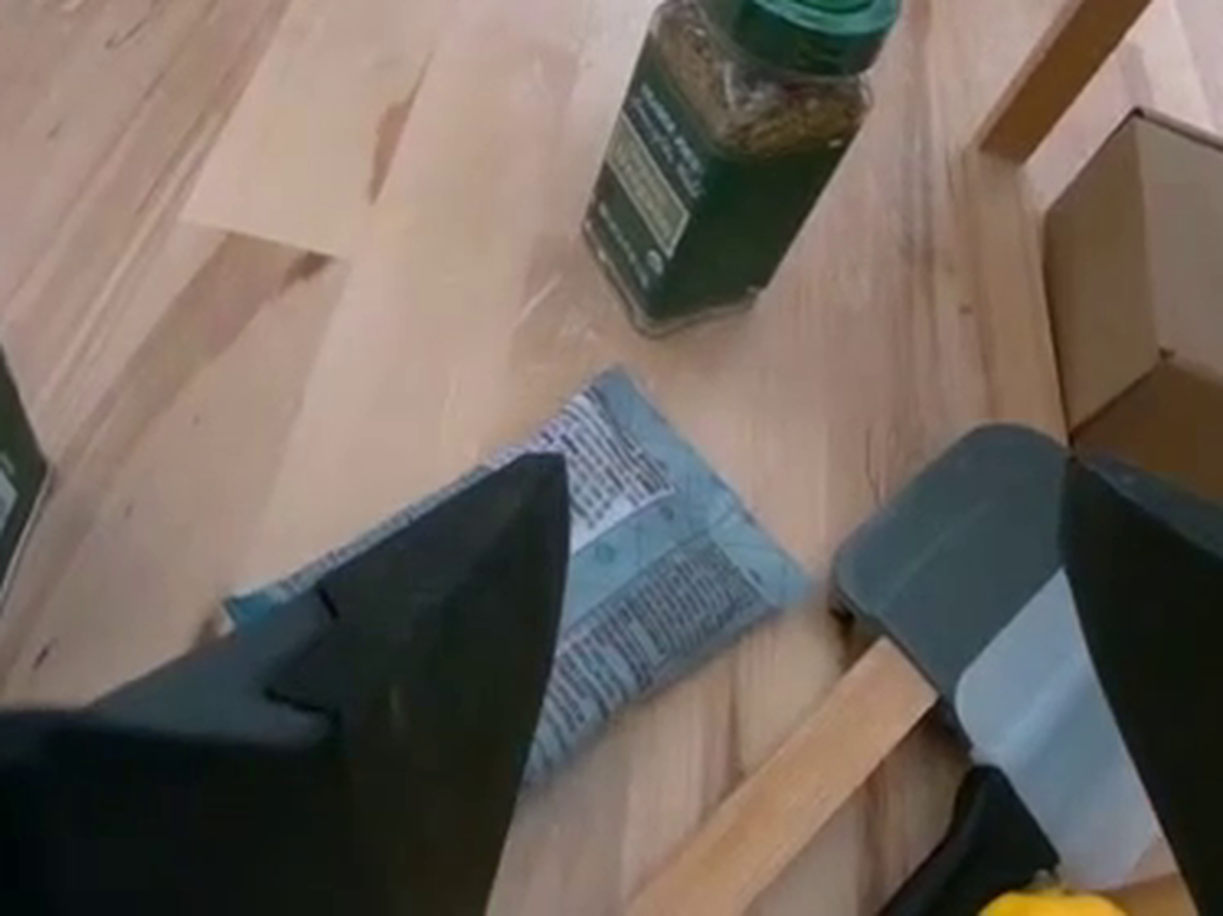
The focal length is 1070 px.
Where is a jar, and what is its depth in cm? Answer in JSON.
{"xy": [743, 109], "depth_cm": 23.1}
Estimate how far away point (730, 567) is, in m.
0.243
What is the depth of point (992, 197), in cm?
36.4
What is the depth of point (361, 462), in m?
0.243
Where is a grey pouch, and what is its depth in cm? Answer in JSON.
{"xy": [678, 570], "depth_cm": 23.3}
